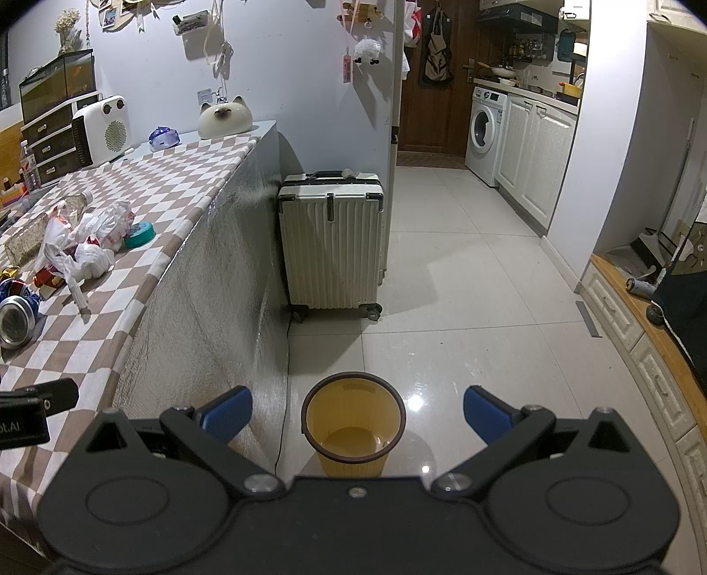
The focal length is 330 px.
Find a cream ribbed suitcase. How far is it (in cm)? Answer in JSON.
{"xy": [332, 218], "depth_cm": 103.6}
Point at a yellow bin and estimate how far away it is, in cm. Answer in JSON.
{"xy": [352, 412], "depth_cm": 91.6}
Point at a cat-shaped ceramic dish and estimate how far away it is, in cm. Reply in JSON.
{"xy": [229, 118], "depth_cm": 80.1}
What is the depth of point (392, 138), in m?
1.077
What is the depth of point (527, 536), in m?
0.038
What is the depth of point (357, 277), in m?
1.205
